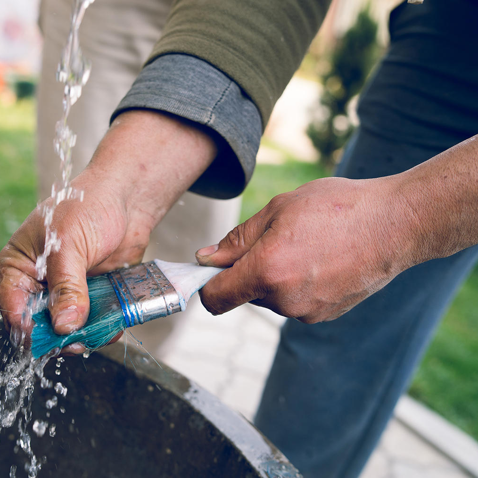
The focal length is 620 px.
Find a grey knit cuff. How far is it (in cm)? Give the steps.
Position in the image: (206, 110)
Edges: (154, 59), (252, 171)
Apparent size = sqrt((252 - 154)^2 + (171 - 59)^2) = 149 px
Actual size: about 10.4 cm
Depth = focal length * actual size / apparent size = 620 * 10.4 / 149 = 43.3 cm
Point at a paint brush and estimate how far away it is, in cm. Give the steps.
Position in the image: (125, 303)
Edges: (32, 343), (218, 267)
Apparent size = sqrt((218 - 32)^2 + (343 - 267)^2) = 201 px
Actual size: about 12.0 cm
Depth = focal length * actual size / apparent size = 620 * 12.0 / 201 = 37.0 cm
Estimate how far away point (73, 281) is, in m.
0.366
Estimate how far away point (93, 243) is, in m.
0.393
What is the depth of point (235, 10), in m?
0.433
